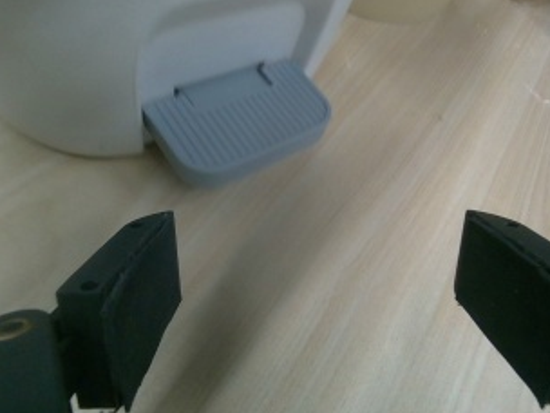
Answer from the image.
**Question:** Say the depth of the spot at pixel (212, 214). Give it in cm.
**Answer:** ~16.3 cm

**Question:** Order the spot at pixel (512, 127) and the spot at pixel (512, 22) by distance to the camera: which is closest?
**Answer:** the spot at pixel (512, 127)

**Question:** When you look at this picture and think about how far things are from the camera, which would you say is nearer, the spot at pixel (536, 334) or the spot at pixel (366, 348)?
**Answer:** the spot at pixel (536, 334)

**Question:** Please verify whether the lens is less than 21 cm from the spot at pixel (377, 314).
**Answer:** yes

